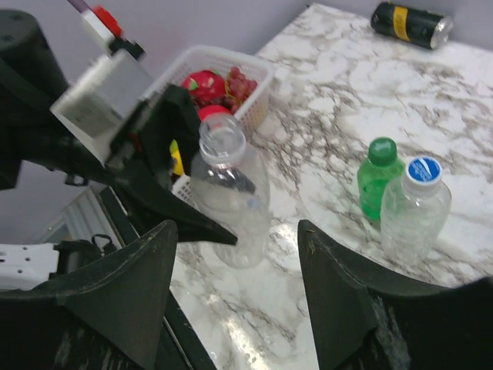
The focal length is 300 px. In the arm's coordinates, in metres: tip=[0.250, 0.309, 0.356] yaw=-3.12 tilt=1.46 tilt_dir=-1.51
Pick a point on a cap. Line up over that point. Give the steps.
Cap: at (382, 150)
Spot straight below the gripper: (325, 326)
Offset right in the image ~ 0.107 m
Offset up in the image ~ 0.152 m
Image right, in the arm's axes = (cos(yaw), sin(yaw)) = (cos(-3.12), sin(-3.12)) = (-1.000, -0.022)
Image up, in the arm's axes = (-sin(yaw), cos(yaw)) = (0.022, -1.000)
Move = offset right * image right + offset up * image up = 0.107 * (-1.000, -0.022) + 0.152 * (0.022, -1.000) = (-0.104, -0.154) m
New position = tip + move = (0.250, 0.309) + (-0.104, -0.154) = (0.146, 0.155) m
Distance to move = sqrt((-0.104)**2 + (-0.154)**2) = 0.186 m
Already lined up (within 0.02 m)? 0.186 >= 0.02, so no
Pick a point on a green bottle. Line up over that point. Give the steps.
Green bottle: at (382, 166)
Spot straight below the gripper: (325, 326)
Offset right in the image ~ 0.106 m
Offset up in the image ~ 0.144 m
Image right, in the arm's axes = (cos(yaw), sin(yaw)) = (cos(-3.12), sin(-3.12)) = (-1.000, -0.022)
Image up, in the arm's axes = (-sin(yaw), cos(yaw)) = (0.022, -1.000)
Move = offset right * image right + offset up * image up = 0.106 * (-1.000, -0.022) + 0.144 * (0.022, -1.000) = (-0.103, -0.146) m
New position = tip + move = (0.250, 0.309) + (-0.103, -0.146) = (0.147, 0.163) m
Distance to move = sqrt((-0.103)**2 + (-0.146)**2) = 0.179 m
Already lined up (within 0.02 m)? 0.179 >= 0.02, so no
